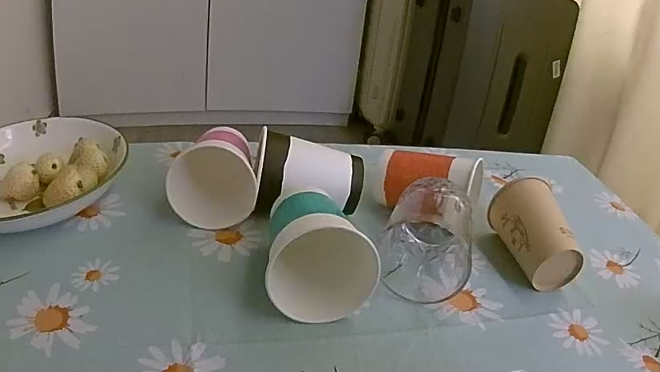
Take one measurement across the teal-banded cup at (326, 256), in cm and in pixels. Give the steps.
True size ~ 7.3 cm
Edges: (269, 252), (378, 261)
Size in the image = sqrt((378 - 269)**2 + (261 - 252)**2) = 109 px
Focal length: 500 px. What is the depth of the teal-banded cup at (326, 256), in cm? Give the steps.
Distance = focal length * true size / size in the image = 500 * 7.3 / 109 = 33.5 cm
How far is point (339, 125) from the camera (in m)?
1.702
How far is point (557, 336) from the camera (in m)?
0.346
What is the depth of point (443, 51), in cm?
116.0
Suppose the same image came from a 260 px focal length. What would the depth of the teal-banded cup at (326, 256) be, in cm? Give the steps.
Distance = focal length * true size / size in the image = 260 * 7.3 / 109 = 17.4 cm
